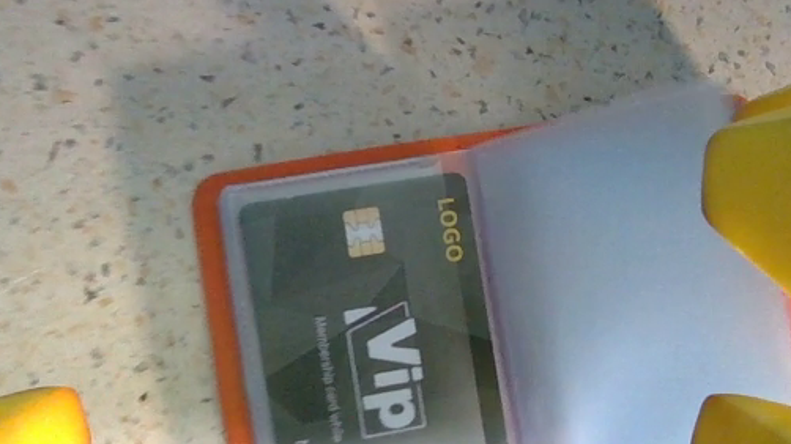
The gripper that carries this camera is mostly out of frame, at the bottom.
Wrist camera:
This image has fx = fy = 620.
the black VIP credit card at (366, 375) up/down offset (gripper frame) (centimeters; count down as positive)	2.8
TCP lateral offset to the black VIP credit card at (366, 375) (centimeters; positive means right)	-0.5
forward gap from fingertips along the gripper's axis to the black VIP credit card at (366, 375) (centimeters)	4.1
